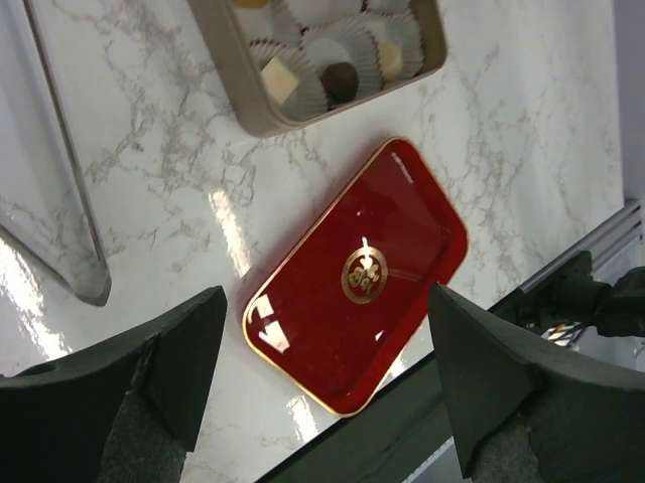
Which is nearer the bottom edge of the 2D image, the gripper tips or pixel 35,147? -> The gripper tips
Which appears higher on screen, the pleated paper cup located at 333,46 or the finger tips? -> The pleated paper cup located at 333,46
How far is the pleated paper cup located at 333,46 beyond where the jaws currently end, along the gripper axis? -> 24.6 cm
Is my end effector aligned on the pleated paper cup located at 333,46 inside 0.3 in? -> No
